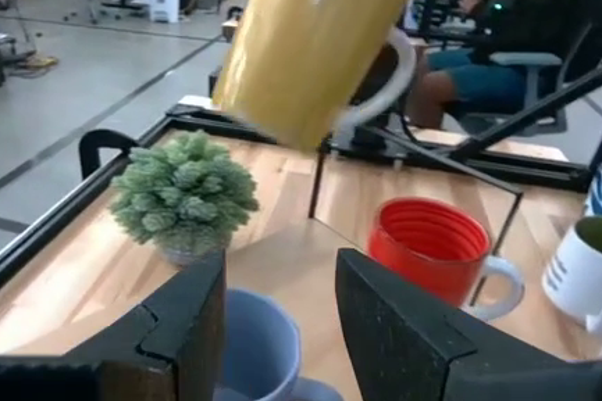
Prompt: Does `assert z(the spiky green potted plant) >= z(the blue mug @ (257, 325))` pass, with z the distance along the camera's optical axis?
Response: Yes

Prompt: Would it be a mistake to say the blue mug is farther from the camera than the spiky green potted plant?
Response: Yes

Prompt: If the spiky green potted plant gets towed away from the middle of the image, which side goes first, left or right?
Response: Left

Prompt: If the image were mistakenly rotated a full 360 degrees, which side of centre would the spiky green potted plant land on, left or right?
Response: Left

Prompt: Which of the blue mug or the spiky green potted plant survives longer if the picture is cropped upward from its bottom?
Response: The spiky green potted plant

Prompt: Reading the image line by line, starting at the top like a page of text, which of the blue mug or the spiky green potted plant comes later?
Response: The blue mug

